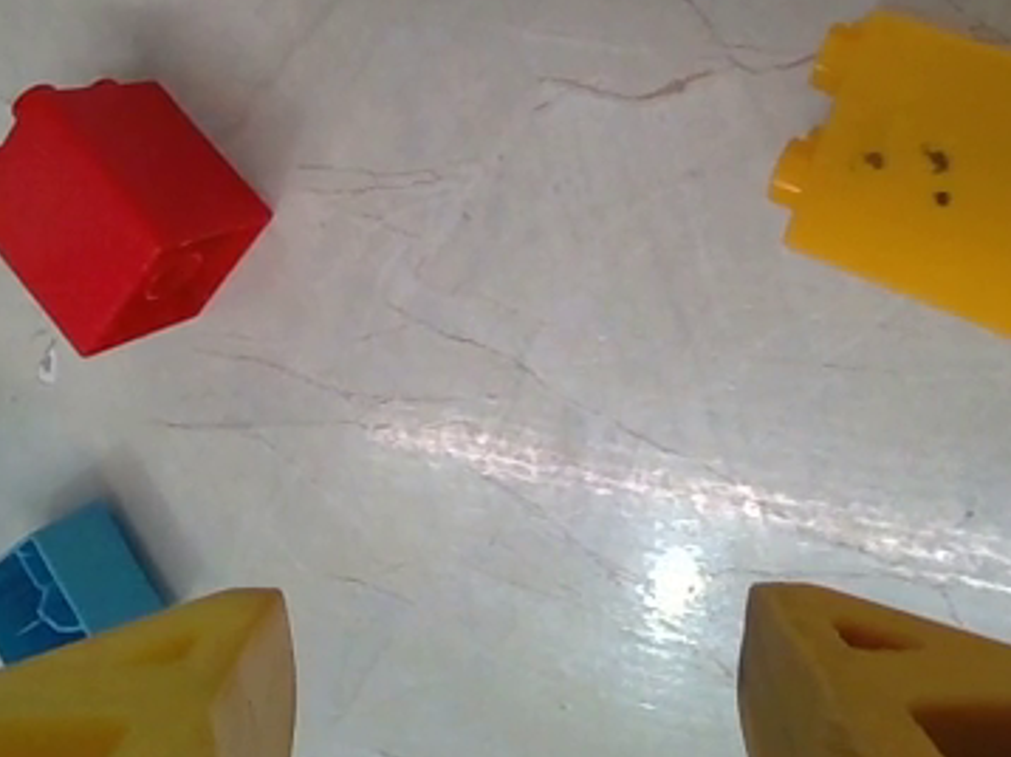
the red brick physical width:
2 inches
